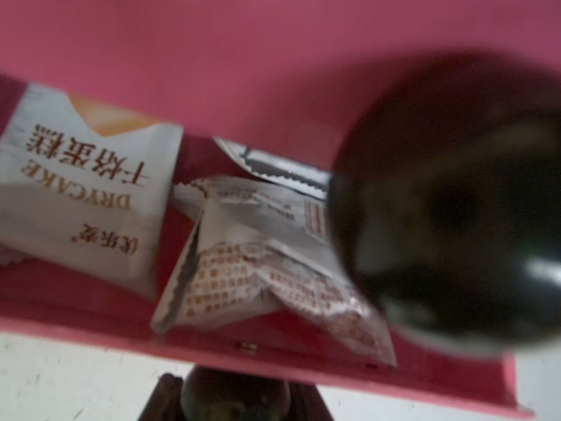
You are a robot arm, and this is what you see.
Question: Can you see whether pixel (x=138, y=164) or pixel (x=47, y=365) is farther from the camera?
Answer: pixel (x=47, y=365)

Question: Can you see whether pixel (x=363, y=413) or pixel (x=98, y=127) is farther from the camera?
Answer: pixel (x=363, y=413)

Question: Can you see whether pixel (x=324, y=409) or pixel (x=556, y=358) is farther from the camera?
Answer: pixel (x=556, y=358)

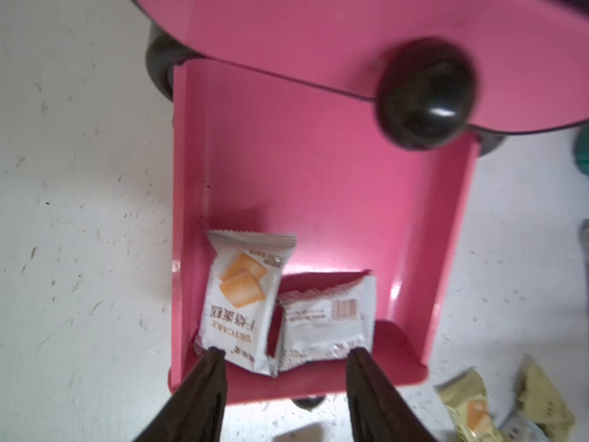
Question: Can you see whether pixel (x=79, y=323) or pixel (x=482, y=17) is farther from the camera?
Answer: pixel (x=79, y=323)

Question: Can you see whether pixel (x=186, y=354) or pixel (x=360, y=297) is farther from the camera?
Answer: pixel (x=360, y=297)

Question: Can you see whether pixel (x=103, y=41) or pixel (x=579, y=317) is farther from the camera?
Answer: pixel (x=579, y=317)

